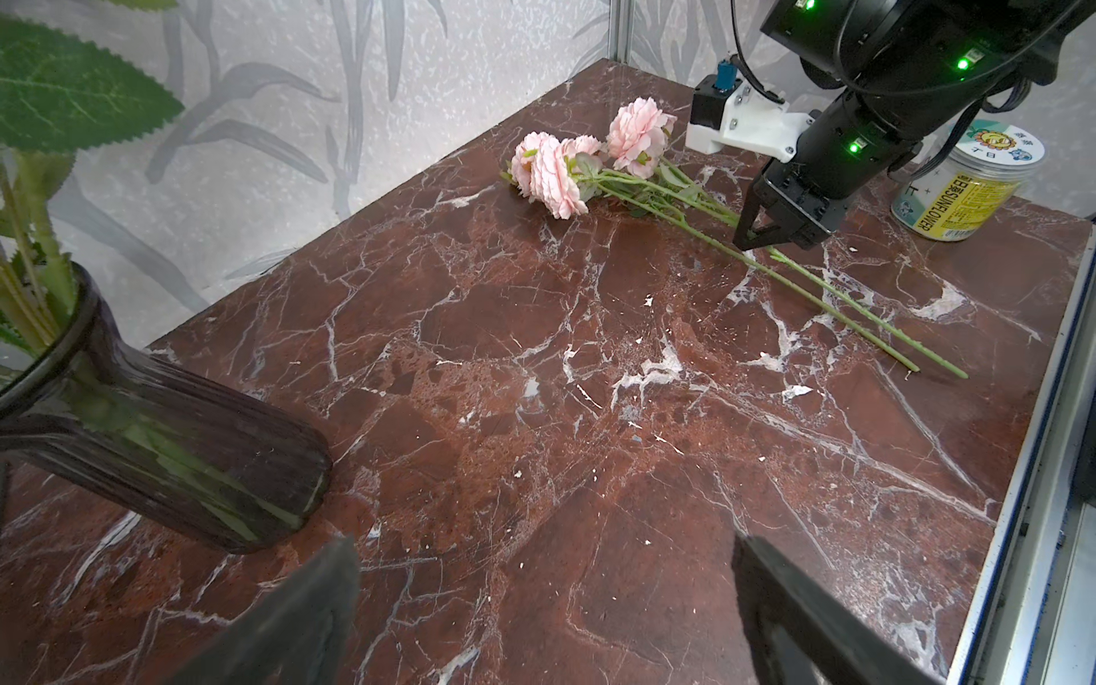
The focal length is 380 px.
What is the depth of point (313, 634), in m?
0.080
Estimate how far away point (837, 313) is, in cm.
38.8
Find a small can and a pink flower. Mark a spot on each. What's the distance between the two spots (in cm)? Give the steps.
Small can: pixel (949, 201), depth ≈ 40.4 cm
Pink flower: pixel (641, 127), depth ≈ 41.4 cm
Gap across the image ≈ 33.3 cm
Depth gap = 41.4 - 40.4 = 1.0 cm
Distance = sqrt(gap across the image^2 + depth gap^2) = sqrt(33.3^2 + 1.0^2) = 33.3 cm
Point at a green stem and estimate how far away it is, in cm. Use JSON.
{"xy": [679, 222], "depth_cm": 46.5}
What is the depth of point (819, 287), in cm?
41.2
